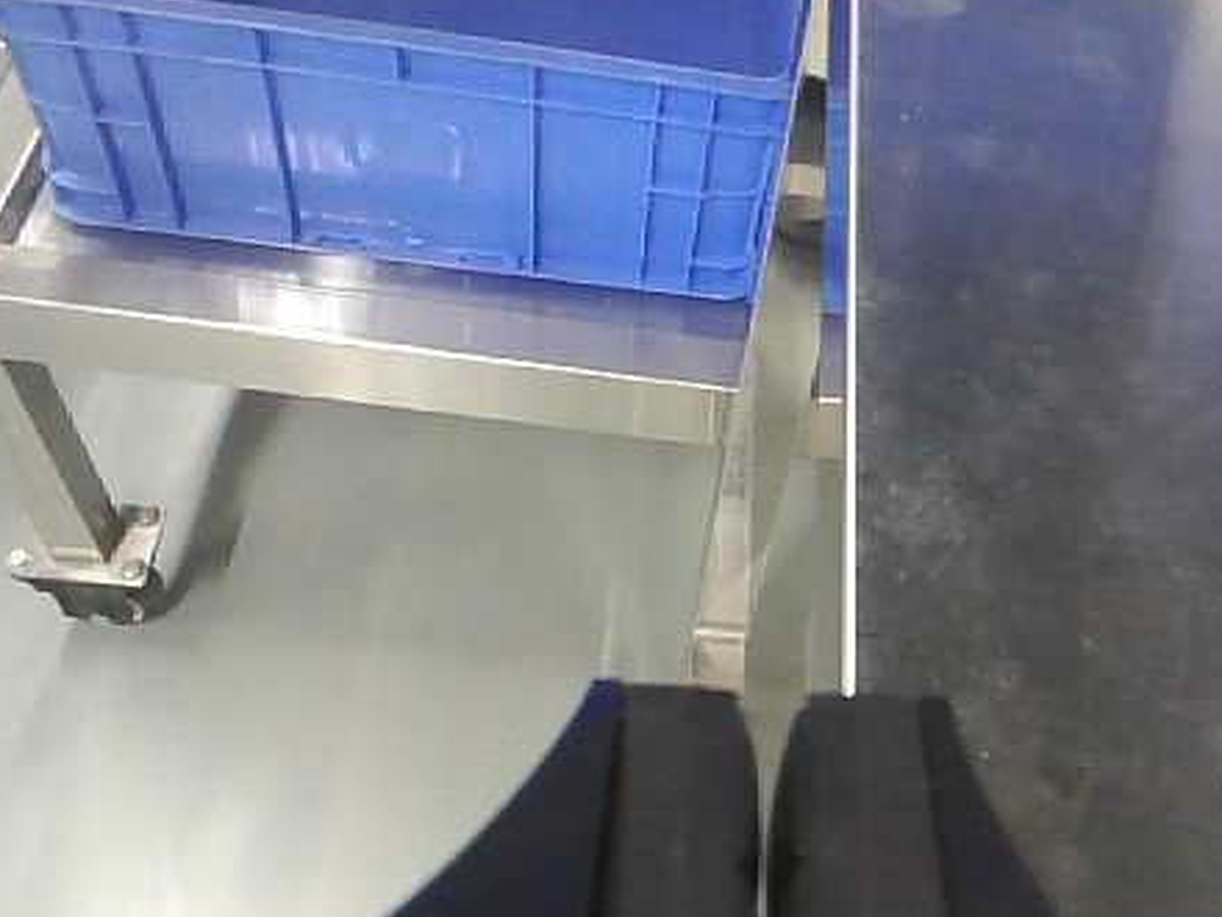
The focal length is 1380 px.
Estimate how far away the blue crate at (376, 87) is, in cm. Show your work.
Physical size ~ 39.7 cm
Opposite edges: (26, 87), (792, 87)
Size in the image = 792 - 26 = 766 px
Depth = focal length * physical size / size in the image = 1380 * 39.7 / 766 = 71.5 cm
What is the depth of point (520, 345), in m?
0.80
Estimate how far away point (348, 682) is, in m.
1.12
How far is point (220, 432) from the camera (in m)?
1.25
